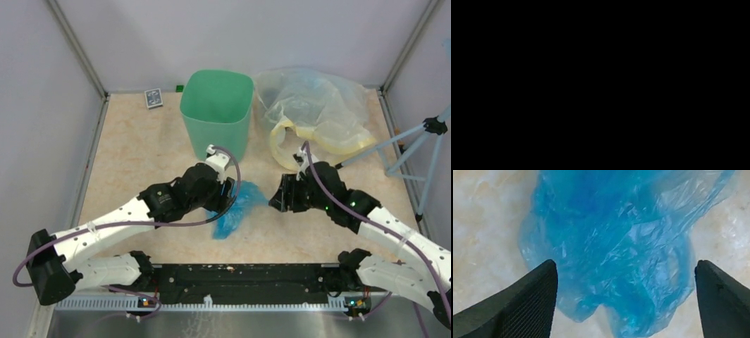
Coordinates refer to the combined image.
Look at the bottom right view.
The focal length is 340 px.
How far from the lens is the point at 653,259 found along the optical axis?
233mm

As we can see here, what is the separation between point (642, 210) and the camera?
218 millimetres

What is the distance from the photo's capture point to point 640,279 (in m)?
0.235

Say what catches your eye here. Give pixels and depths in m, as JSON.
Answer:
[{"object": "bag", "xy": [635, 194], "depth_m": 0.215}]

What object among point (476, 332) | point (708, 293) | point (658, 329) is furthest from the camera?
point (658, 329)

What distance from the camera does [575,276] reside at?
0.232m

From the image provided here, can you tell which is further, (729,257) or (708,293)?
(729,257)

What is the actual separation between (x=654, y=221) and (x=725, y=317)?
12.6cm

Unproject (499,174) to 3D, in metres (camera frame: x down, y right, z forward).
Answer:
(-0.066, -0.083, 0.284)

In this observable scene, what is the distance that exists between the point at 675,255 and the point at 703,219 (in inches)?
2.85

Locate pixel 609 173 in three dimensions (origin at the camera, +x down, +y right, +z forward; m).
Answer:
(-0.051, 0.005, 0.212)

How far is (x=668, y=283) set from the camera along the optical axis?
0.805 ft

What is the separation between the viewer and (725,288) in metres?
0.108

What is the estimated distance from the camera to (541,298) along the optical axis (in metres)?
0.125

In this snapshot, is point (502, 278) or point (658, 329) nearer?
point (658, 329)

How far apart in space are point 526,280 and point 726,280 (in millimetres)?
70

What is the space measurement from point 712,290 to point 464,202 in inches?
9.13

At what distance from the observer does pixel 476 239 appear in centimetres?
29.0
